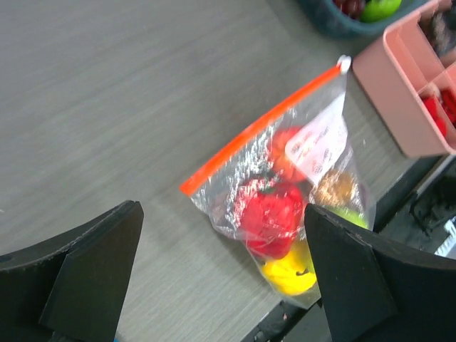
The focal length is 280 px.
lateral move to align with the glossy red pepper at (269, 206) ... 4.8 cm to the right
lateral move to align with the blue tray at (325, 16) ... 16.3 cm to the right
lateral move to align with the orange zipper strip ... 2.5 cm to the left
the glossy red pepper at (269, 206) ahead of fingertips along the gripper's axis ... 8.2 cm
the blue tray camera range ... 44.9 cm
